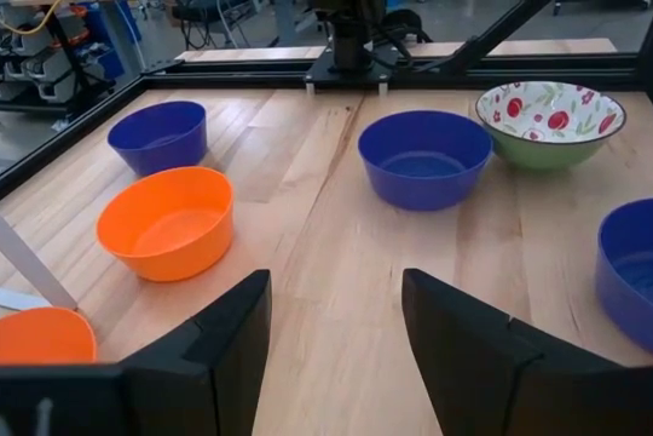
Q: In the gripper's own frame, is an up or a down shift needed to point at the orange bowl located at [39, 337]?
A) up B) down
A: B
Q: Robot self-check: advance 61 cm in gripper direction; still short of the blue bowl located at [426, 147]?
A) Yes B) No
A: B
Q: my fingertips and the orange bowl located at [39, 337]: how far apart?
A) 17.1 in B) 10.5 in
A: B
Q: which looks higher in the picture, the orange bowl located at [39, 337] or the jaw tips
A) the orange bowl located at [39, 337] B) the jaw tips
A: B
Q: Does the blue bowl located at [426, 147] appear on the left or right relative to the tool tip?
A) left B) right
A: B
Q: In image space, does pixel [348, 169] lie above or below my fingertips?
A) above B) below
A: A
